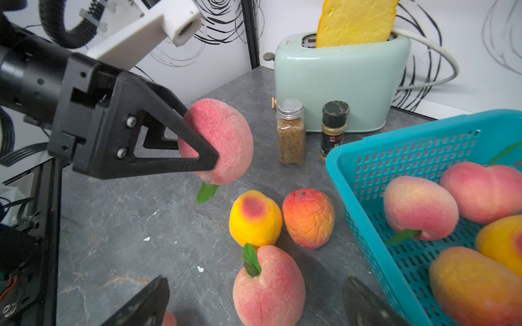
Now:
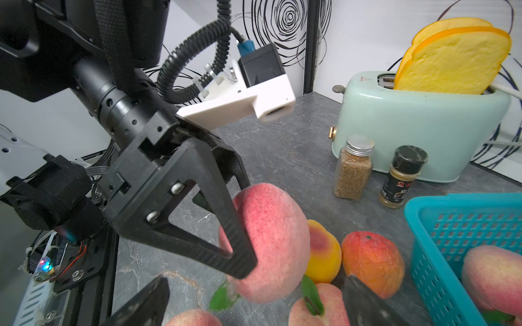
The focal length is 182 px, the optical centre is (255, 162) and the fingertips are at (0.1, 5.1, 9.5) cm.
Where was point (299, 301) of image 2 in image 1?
[241, 270]
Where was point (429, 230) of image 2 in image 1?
[348, 175]
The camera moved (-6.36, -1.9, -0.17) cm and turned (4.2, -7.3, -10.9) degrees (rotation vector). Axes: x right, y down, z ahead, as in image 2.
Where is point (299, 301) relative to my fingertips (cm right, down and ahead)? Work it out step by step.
In image 1: (241, 270)
Lens distortion: small
Without the rotation = (241, 270) rotated by (-4.2, 7.3, 10.9) degrees = (242, 285)
Disparity in x = 242 - 299 = -57 px
Pixels from centre = 242 - 255 = -13 px
Depth = (focal length * move right - pixels from centre * move ahead) / disparity = (182 * (-6.36) - (-13) * (-0.17)) / (-57) = (-1157.52 - 2.21) / (-57) = -1159.73 / (-57) = 20.3 cm
Right of the camera ≈ 5.0 cm
Down from the camera ≈ 14.5 cm
From the fingertips = (right, down, depth) - fingertips = (5.0, 14.5, 20.3) - (0.1, 5.1, 9.5) = (4.9, 9.4, 10.8) cm
Would closing now pinch that exact spot? no
